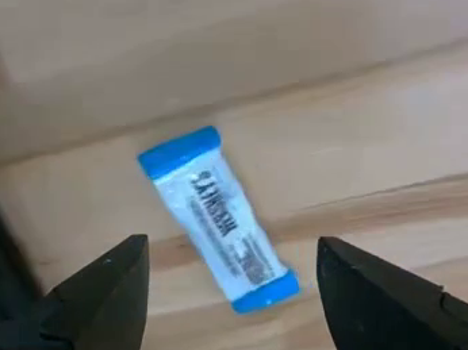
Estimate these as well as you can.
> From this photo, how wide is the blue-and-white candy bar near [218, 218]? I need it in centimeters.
Roughly 3.0 centimeters
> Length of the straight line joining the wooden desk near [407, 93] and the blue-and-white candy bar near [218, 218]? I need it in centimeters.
Roughly 9.4 centimeters
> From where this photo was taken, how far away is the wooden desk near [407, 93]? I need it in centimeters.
Roughly 17.7 centimeters
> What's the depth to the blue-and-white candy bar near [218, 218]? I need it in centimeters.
Roughly 19.5 centimeters
